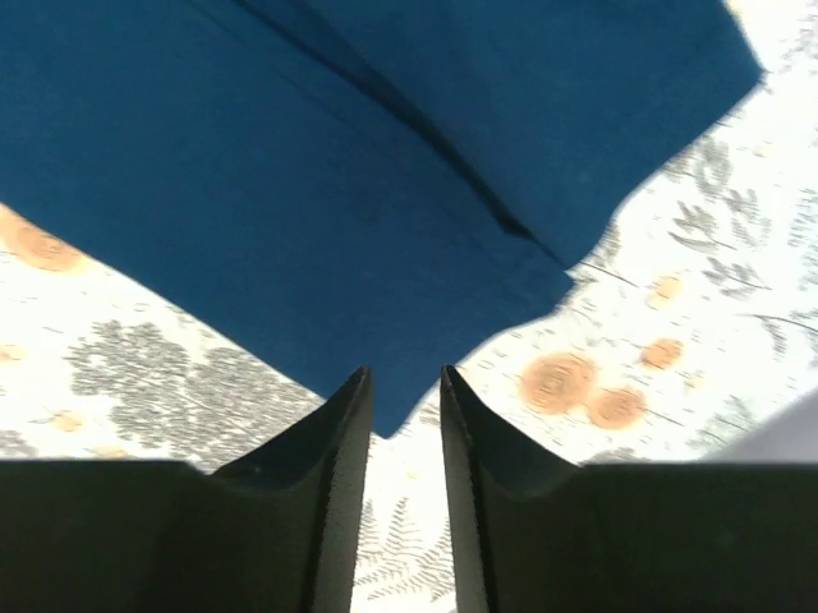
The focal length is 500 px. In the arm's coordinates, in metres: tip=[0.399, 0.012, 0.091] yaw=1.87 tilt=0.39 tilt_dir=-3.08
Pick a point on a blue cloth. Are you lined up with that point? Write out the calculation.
Blue cloth: at (302, 178)
Where the gripper would land: (389, 270)
Offset right in the picture: about -0.033 m
Offset up in the picture: about 0.041 m
Picture right, in the arm's axes = (cos(yaw), sin(yaw)) = (cos(1.87), sin(1.87)) = (-0.295, 0.956)
Picture up, in the arm's axes = (-sin(yaw), cos(yaw)) = (-0.956, -0.295)
Move = offset right * picture right + offset up * picture up = -0.033 * (-0.295, 0.956) + 0.041 * (-0.956, -0.295) = (-0.029, -0.044) m
Target = tip + move = (0.399, 0.012) + (-0.029, -0.044) = (0.370, -0.032) m
Distance to move = sqrt((-0.029)^2 + (-0.044)^2) = 0.053 m
Lined up (within 0.02 m)? 0.053 >= 0.02, so no
